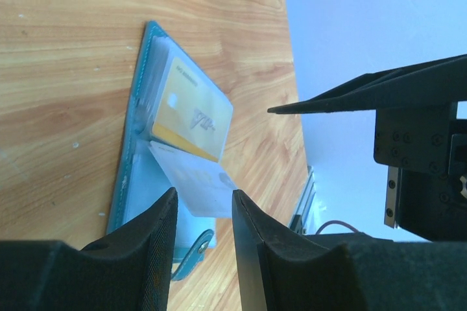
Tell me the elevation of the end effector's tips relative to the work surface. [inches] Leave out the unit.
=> 2.1
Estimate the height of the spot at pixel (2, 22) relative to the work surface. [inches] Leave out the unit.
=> 0.0
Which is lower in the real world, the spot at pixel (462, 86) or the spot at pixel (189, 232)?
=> spot at pixel (189, 232)
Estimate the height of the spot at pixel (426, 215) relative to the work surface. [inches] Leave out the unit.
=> 6.2
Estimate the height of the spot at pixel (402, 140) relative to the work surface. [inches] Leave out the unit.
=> 5.8
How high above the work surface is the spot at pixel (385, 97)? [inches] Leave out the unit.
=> 5.4
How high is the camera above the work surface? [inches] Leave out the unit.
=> 5.1
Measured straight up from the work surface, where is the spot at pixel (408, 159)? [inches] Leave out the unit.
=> 5.9
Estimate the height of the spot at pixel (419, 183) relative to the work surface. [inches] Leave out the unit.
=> 6.1
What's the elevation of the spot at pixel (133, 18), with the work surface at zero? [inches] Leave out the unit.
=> 0.0
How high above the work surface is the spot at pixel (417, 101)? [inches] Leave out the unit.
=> 5.9
